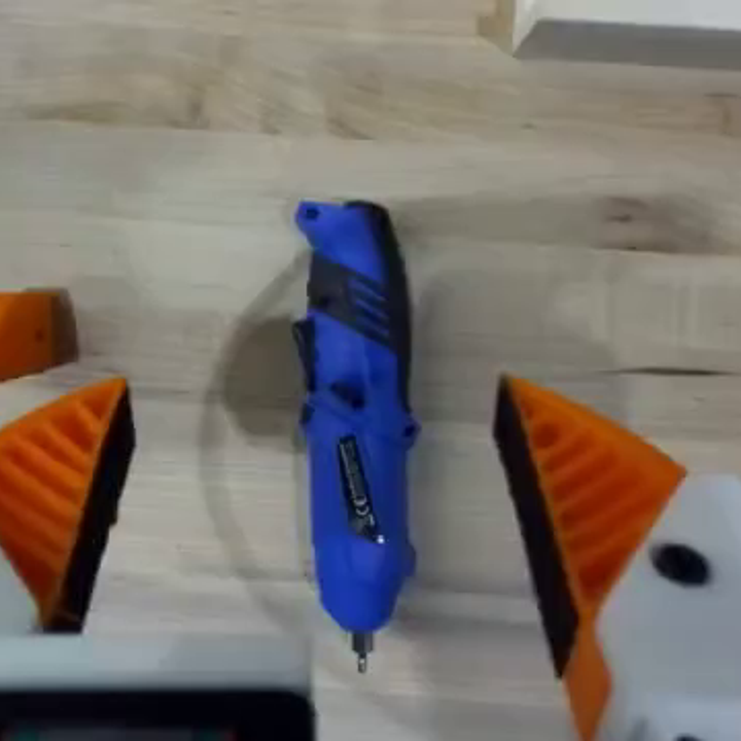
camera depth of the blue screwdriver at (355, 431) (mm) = 341
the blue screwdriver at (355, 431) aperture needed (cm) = 5.1
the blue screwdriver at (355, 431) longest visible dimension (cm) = 22.6
